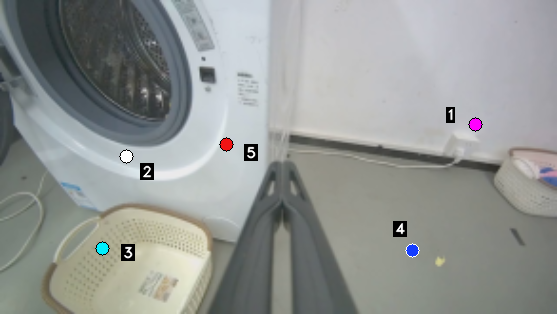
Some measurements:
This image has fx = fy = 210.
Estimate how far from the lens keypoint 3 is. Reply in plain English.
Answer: The depth is 503 mm.
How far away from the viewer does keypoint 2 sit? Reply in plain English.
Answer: About 477 mm.
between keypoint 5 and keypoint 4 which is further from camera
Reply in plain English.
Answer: Keypoint 4, by depth.
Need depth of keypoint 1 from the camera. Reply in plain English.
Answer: Looks like 796 mm.
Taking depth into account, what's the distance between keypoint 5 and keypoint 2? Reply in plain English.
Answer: About 278 mm, straight-line.
